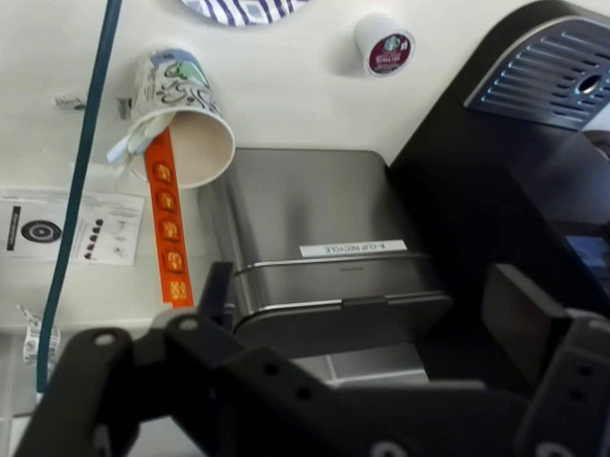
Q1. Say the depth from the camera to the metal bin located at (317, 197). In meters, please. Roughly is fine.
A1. About 0.51m.

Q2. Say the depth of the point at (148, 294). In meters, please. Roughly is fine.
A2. About 0.61m.

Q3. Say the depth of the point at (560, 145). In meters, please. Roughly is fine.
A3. About 0.56m.

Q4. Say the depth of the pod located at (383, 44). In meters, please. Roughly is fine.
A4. About 0.43m.

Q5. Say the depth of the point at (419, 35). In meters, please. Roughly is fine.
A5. About 0.48m.

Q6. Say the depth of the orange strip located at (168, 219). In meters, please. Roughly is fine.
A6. About 0.37m.

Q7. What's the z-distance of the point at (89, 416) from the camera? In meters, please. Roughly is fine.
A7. About 0.08m.

